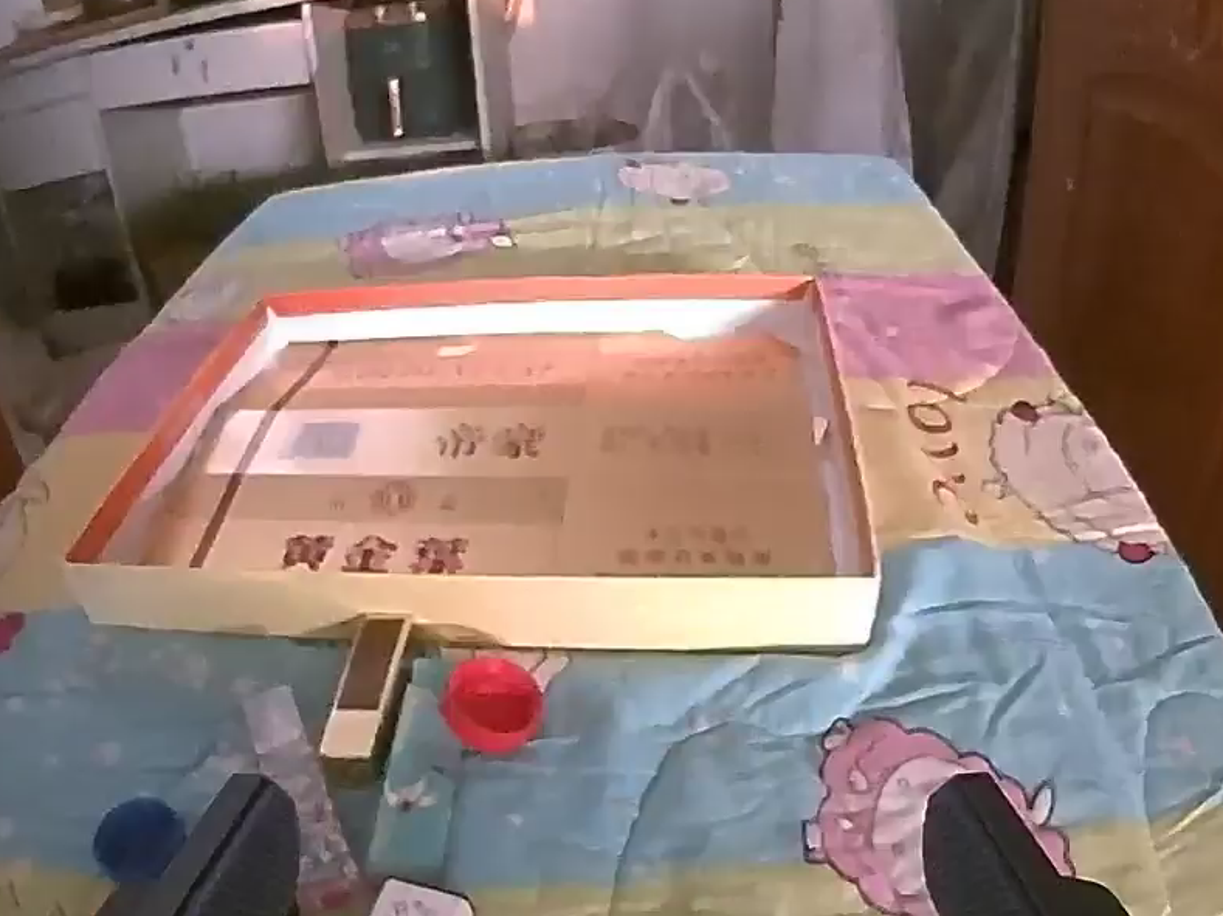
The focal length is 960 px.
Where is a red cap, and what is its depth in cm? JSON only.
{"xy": [493, 702], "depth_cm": 29.2}
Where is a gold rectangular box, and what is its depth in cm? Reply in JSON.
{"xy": [369, 687], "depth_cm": 29.4}
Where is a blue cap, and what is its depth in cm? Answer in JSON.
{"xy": [137, 834], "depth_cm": 25.8}
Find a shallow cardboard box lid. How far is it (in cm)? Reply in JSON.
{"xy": [482, 609], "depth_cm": 31.4}
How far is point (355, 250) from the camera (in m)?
0.63
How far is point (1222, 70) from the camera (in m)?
0.62
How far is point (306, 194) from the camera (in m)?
0.75
